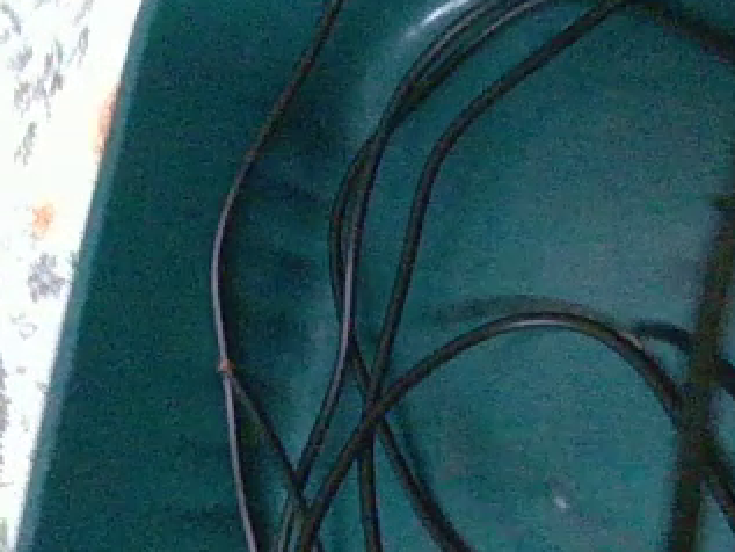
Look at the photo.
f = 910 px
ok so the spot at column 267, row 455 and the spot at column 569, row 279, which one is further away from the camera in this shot the spot at column 267, row 455
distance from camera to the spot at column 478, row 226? Close to 20.2cm.
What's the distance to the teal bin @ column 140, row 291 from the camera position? Approximately 19.1cm.
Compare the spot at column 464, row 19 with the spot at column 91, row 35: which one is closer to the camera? Should be the spot at column 464, row 19.
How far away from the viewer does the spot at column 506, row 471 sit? I'd estimate 18.7cm.
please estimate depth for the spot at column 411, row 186 About 21.4cm from the camera.
